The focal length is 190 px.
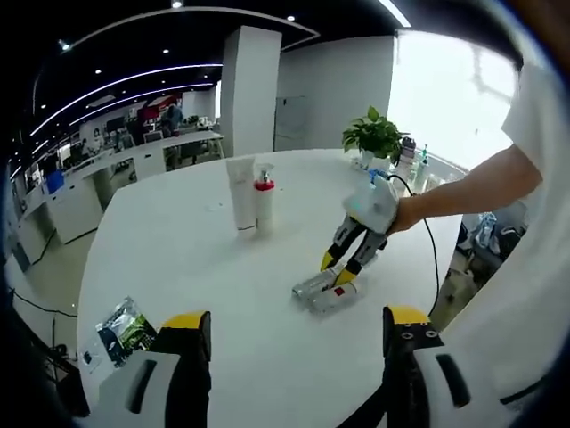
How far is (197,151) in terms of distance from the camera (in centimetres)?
281.8

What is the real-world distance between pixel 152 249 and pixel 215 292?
0.224 metres

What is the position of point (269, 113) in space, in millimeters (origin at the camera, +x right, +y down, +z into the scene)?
(-365, -1704, 2475)

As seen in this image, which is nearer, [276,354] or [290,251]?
[276,354]

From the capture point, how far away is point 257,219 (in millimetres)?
429

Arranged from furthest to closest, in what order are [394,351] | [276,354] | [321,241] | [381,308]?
[321,241]
[381,308]
[276,354]
[394,351]

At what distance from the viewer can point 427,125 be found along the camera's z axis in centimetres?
155.8

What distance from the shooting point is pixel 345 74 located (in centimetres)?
201.0

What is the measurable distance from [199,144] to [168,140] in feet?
2.466

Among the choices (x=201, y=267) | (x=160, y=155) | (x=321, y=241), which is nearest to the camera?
(x=201, y=267)

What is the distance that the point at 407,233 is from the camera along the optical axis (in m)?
0.500

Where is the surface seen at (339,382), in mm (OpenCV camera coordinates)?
(62, 211, 183)

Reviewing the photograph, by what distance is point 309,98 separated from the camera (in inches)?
103.86

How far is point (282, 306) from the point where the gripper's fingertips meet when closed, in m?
0.185

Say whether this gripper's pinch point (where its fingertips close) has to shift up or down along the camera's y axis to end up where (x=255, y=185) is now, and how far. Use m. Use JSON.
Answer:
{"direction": "up", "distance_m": 0.134}

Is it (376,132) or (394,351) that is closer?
(394,351)

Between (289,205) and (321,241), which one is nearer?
(321,241)

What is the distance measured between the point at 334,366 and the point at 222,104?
3186 millimetres

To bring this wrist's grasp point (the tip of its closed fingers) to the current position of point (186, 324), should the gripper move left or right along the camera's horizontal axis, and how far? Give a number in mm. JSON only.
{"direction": "left", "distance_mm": 57}

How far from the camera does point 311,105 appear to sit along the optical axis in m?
2.670

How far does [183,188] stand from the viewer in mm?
652

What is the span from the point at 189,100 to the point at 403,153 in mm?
6304

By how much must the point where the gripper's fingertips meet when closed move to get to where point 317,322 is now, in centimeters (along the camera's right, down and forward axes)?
(4.0, 10.0, 14.4)

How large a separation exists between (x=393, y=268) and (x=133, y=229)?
711 mm

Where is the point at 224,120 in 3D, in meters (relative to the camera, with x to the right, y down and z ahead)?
(-1.041, -1.599, 2.400)

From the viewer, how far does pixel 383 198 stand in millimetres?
242

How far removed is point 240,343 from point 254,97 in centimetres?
284.2
